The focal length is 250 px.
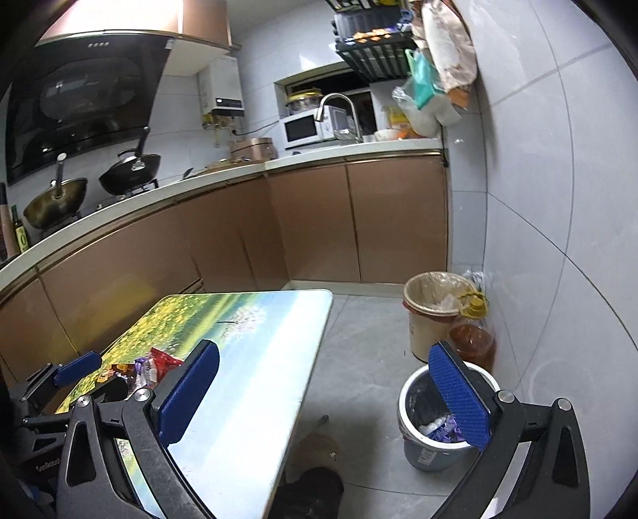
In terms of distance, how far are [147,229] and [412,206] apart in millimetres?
1070

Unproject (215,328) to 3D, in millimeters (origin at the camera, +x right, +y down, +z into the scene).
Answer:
(-242, 126, 504)

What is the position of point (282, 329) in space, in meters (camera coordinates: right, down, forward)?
(-0.081, 0.112, 0.466)

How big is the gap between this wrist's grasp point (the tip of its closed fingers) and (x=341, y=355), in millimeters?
918

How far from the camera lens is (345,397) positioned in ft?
2.59

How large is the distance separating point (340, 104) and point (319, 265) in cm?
124.8

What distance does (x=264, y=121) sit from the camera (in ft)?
5.32

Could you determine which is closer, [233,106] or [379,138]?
[379,138]

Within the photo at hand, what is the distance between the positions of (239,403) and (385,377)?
0.67 metres

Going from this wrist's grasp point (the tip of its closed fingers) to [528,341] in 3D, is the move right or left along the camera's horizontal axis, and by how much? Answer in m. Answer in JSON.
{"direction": "right", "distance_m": 0.433}

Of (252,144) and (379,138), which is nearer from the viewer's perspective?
(379,138)

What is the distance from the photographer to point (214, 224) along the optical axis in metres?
0.94

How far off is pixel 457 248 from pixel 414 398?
0.63 meters

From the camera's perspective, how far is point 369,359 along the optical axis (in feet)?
3.10

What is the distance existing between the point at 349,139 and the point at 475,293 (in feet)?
4.12

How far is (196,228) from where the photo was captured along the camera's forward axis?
0.86 meters

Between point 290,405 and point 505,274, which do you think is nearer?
point 290,405

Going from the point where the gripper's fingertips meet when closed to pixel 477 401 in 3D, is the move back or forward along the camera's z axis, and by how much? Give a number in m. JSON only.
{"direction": "back", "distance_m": 0.068}

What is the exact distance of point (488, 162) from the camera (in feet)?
2.15

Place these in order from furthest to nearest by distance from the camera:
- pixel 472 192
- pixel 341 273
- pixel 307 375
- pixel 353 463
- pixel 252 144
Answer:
pixel 252 144
pixel 341 273
pixel 472 192
pixel 353 463
pixel 307 375

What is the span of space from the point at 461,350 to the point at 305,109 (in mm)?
1750

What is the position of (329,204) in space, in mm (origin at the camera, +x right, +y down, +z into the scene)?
(27, -335, 1193)

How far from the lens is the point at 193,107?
1.25 meters

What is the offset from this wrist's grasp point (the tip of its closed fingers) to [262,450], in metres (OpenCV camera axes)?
(-0.078, 0.185, 0.110)

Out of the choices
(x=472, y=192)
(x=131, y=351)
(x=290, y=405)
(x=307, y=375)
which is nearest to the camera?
(x=290, y=405)

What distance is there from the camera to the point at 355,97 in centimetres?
159.9

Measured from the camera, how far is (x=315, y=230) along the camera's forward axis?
128.9 centimetres
